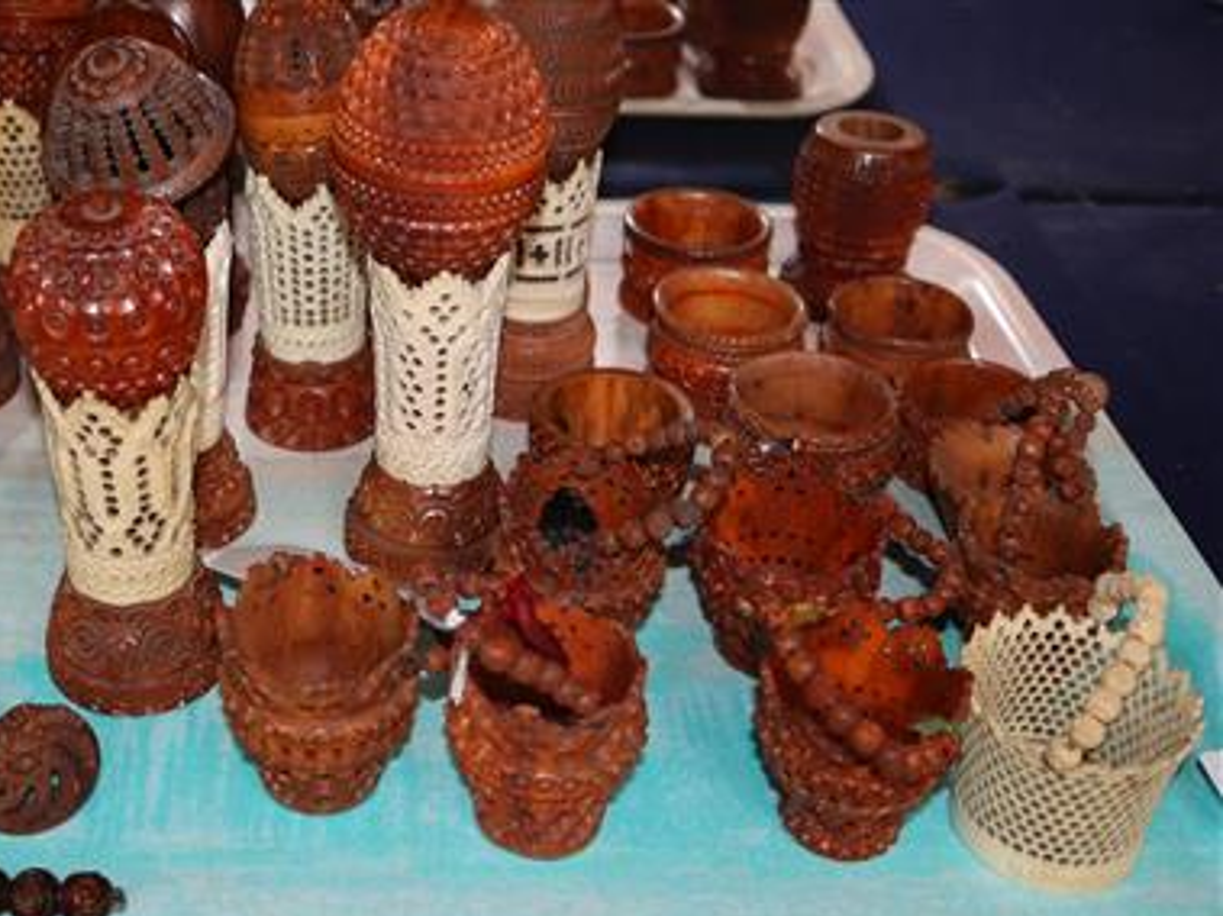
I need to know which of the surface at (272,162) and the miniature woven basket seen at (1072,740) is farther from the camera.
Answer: surface at (272,162)
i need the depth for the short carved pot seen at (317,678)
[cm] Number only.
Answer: 62.1
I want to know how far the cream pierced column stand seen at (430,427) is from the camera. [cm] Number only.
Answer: 65.2
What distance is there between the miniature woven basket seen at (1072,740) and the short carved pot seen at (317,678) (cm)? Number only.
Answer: 16.9
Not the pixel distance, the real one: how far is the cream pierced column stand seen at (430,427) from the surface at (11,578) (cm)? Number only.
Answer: 11.9
